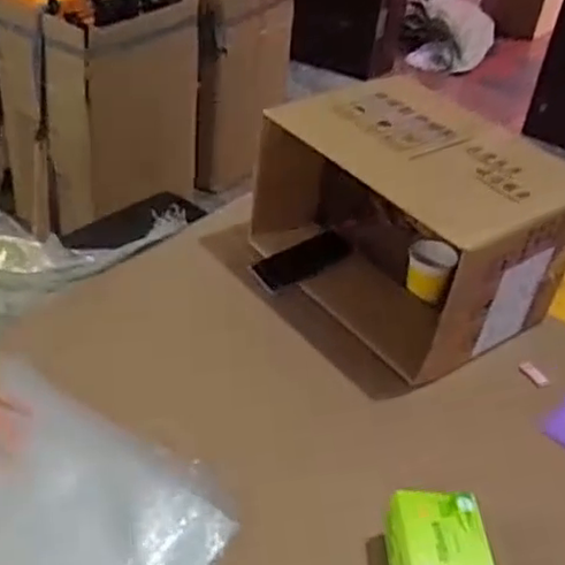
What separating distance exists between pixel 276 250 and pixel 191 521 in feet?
1.573

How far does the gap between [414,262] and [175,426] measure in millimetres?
423

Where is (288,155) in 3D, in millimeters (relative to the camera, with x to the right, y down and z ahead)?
(8, -188, 1127)

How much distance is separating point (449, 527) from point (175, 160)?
1583mm

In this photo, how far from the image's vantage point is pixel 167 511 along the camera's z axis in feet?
2.575

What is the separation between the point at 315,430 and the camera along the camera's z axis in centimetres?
102.2

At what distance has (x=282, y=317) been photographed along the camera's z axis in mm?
1088

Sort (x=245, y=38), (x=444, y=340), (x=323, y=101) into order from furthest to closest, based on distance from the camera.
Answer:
(x=245, y=38)
(x=323, y=101)
(x=444, y=340)

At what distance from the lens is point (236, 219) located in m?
1.170

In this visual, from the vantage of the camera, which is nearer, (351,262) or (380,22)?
(351,262)

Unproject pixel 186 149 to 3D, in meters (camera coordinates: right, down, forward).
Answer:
(-0.270, -0.376, 2.121)

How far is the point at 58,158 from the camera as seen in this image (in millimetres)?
1897

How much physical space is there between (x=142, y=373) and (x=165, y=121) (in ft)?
3.876

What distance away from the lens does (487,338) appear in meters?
0.990

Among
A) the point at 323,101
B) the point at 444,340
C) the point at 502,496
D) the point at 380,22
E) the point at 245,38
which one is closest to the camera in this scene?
the point at 502,496

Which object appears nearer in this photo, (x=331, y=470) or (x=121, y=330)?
(x=331, y=470)

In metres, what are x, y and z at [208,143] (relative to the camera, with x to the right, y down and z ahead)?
(-0.209, -0.393, 2.130)

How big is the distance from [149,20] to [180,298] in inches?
37.73

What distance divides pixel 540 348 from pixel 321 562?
1.371 ft

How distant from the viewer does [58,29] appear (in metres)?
1.728

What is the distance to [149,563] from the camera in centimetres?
74.3

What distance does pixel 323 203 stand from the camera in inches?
45.39
